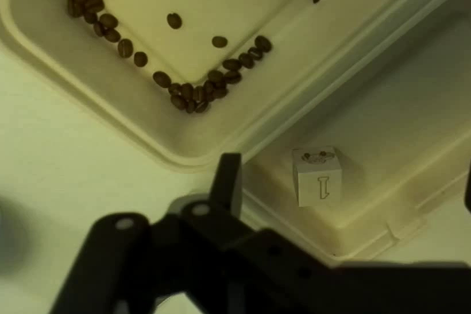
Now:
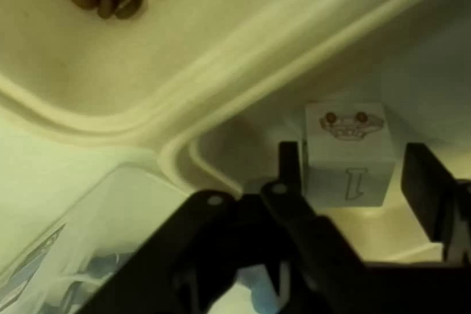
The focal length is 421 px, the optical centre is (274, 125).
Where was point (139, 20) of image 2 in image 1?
[207, 112]
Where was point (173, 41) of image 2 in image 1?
[227, 119]
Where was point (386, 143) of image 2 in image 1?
[336, 163]
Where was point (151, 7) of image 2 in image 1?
[213, 106]
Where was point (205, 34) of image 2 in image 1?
[244, 113]
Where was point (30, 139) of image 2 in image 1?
[135, 189]
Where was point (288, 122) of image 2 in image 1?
[283, 164]
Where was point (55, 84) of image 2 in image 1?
[172, 143]
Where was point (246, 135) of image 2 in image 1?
[261, 174]
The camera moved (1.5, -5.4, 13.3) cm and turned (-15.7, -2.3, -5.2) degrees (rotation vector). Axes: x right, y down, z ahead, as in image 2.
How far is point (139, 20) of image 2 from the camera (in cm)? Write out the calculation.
Match in image 1: (207, 112)
Lens distortion: small
Without the rotation = (207, 112) rotated by (15.7, 2.3, 5.2) degrees = (228, -13)
Disparity in x = 228 - 139 = 89 px
Pixels from centre = 228 - 274 = -46 px
Depth = (focal length * move right - pixels from centre * move ahead) / disparity = (421 * 1.5 - (-46) * 13.3) / 89 = (631.5 - (-611.8)) / 89 = 1243.3 / 89 = 14.0 cm
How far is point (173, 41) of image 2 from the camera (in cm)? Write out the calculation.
Match in image 1: (227, 119)
Lens distortion: small
Without the rotation = (227, 119) rotated by (15.7, 2.3, 5.2) degrees = (249, -3)
Disparity in x = 249 - 173 = 76 px
Pixels from centre = 249 - 274 = -25 px
Depth = (focal length * move right - pixels from centre * move ahead) / disparity = (421 * 1.5 - (-25) * 13.3) / 76 = (631.5 - (-332.5)) / 76 = 964 / 76 = 12.7 cm
